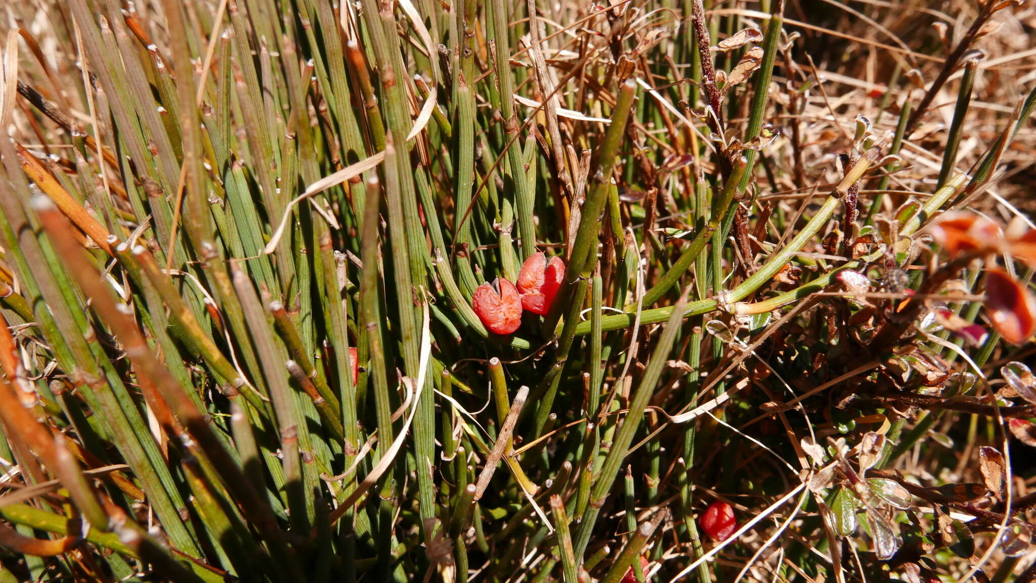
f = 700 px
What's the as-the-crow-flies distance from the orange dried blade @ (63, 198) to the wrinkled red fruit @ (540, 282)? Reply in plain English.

Straight-line distance, the orange dried blade @ (63, 198) to the wrinkled red fruit @ (540, 282): 6 centimeters.

